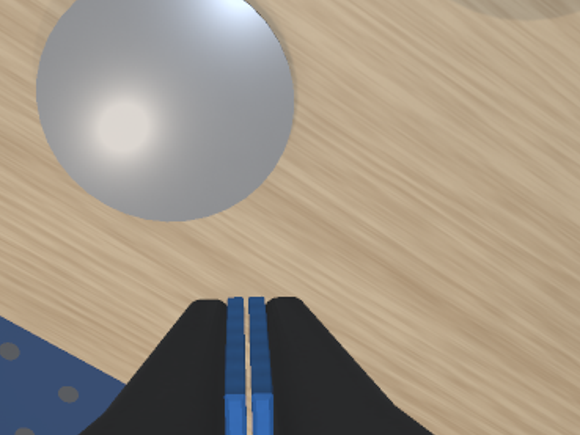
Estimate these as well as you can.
Range to the coaster at pixel (165, 96)? [centimeters] Use a full sentence.
From the viewpoint of this photo, the coaster at pixel (165, 96) is 18.2 centimeters away.

Give me the direct distance from the coaster at pixel (165, 96) to the surface at (135, 110). [centimeters] Use a full sentence.
From the coaster at pixel (165, 96) to the surface at (135, 110) it is 1.1 centimeters.

How far is the surface at (10, 376) to the surface at (356, 41)? [centimeters] Use a full sentence.
The estimated distance from the surface at (356, 41) to the surface at (10, 376) is 19.1 centimeters.

